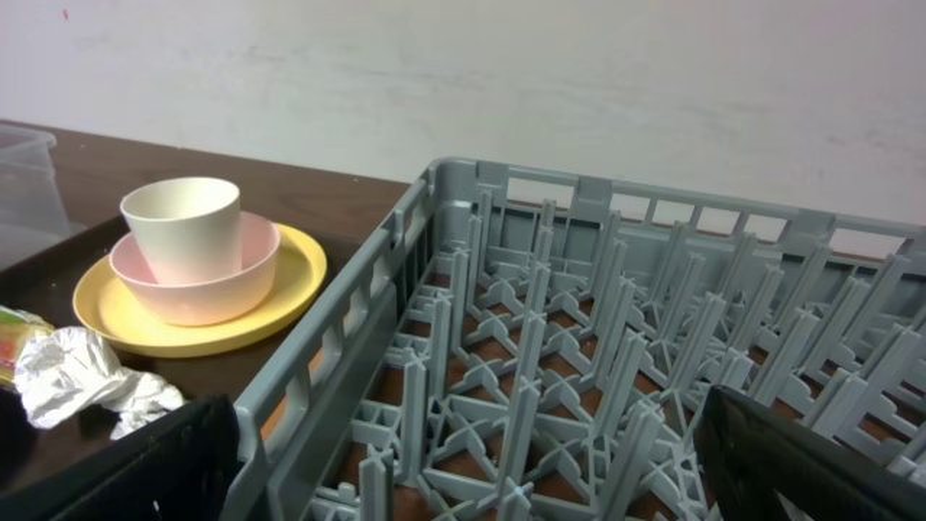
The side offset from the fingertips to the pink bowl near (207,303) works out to 18 cm to the left.
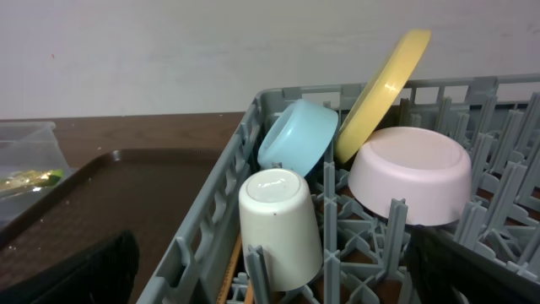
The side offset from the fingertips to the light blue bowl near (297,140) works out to 3 cm to the right.
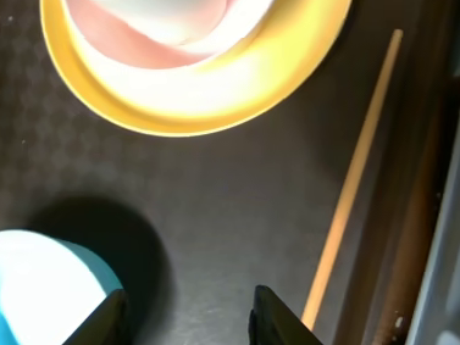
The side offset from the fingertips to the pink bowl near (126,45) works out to 3 cm to the left.
